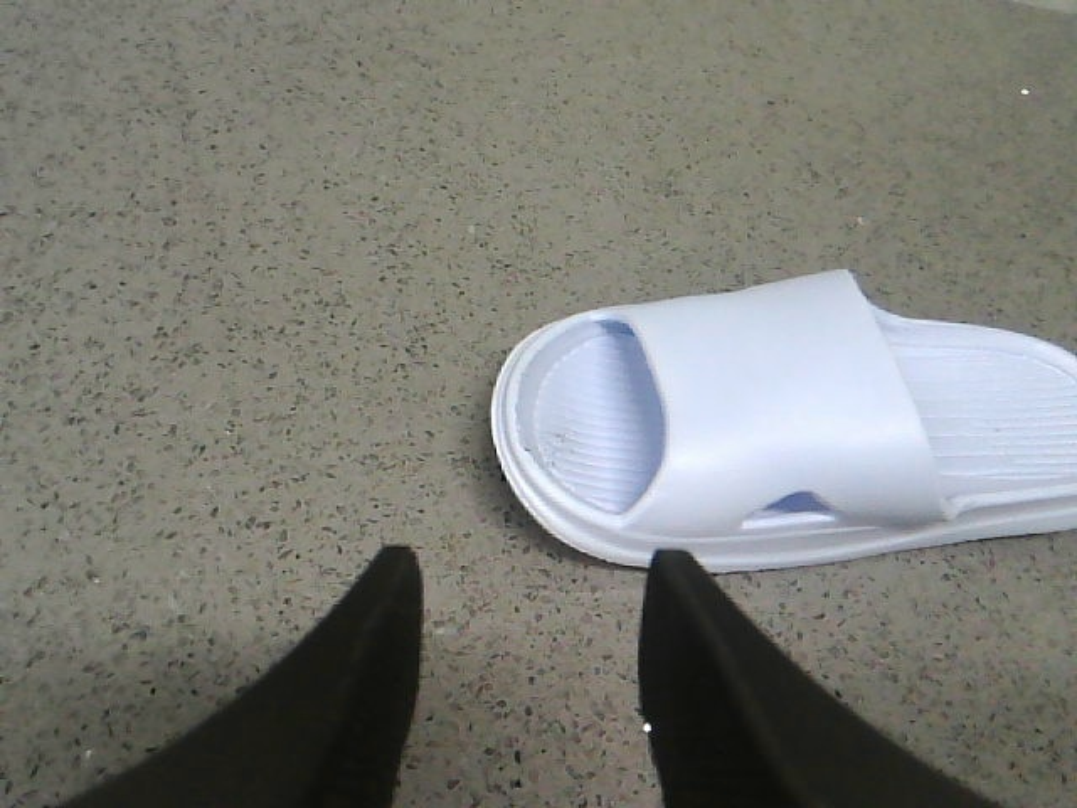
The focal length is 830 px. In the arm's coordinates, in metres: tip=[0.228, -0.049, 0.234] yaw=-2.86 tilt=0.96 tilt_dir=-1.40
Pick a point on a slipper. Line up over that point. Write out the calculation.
Slipper: at (776, 425)
Spot straight below the gripper: (440, 761)
Gap right in the picture ≈ 0.087 m
Gap up in the picture ≈ 0.088 m
Picture right, in the arm's axes = (cos(yaw), sin(yaw)) = (cos(-2.86), sin(-2.86)) = (-0.961, -0.278)
Picture up, in the arm's axes = (-sin(yaw), cos(yaw)) = (0.278, -0.961)
Move = gap right × picture right + gap up × picture up = 0.087 × (-0.961, -0.278) + 0.088 × (0.278, -0.961) = (-0.059, -0.109) m
Goal = tip + move = (0.228, -0.049) + (-0.059, -0.109) = (0.169, -0.158) m
Length of the move = √((-0.059)² + (-0.109)²) = 0.124 m
Lined up to begin with (within 0.02 m)? 0.124 ≥ 0.02, so no
